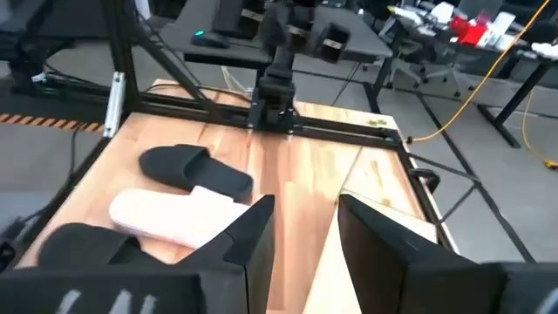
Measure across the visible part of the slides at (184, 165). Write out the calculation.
True span ≈ 23.9 cm
Edges: (140, 156), (252, 181)
Span in the image = √((252 − 140)² + (181 − 156)²) = 115 px
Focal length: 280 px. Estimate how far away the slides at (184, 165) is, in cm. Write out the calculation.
Depth = focal length × true span ÷ span in the image = 280 × 23.9 ÷ 115 = 58.2 cm
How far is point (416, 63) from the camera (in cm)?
351.9
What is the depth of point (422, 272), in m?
0.06
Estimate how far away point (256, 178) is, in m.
0.63
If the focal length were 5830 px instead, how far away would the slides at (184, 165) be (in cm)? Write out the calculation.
Depth = focal length × true span ÷ span in the image = 5830 × 23.9 ÷ 115 = 1211.6 cm
